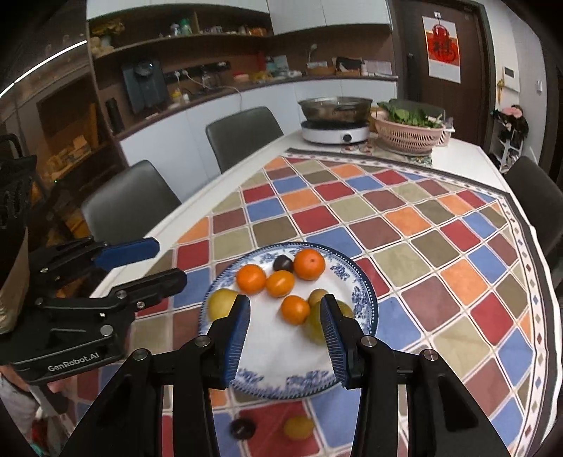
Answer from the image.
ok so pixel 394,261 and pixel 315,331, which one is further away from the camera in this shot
I'd go with pixel 394,261.

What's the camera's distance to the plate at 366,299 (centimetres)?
It's 23.6 cm away.

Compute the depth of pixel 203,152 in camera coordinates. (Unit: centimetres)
About 105.4 cm.

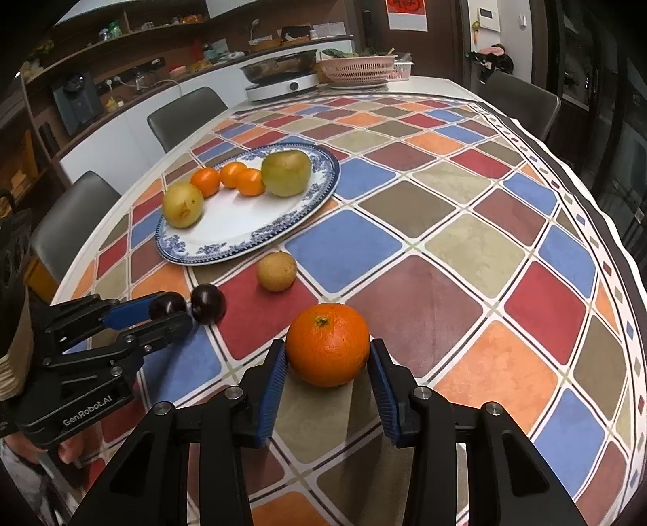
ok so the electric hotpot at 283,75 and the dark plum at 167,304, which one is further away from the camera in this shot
I'd go with the electric hotpot.

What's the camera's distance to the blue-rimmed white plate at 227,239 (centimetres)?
It's 20.6 cm away.

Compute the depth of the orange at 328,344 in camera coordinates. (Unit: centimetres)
About 10.1 cm.

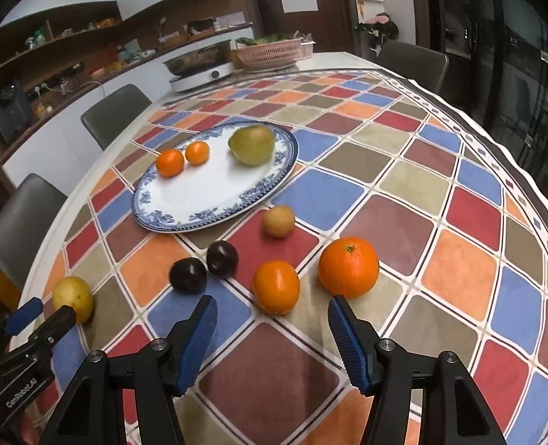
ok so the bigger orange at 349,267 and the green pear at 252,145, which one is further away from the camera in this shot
I'd go with the green pear.

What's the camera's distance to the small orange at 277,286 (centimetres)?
It's 13.4 cm away.

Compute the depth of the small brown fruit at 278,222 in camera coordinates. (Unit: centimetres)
About 17.7 cm.

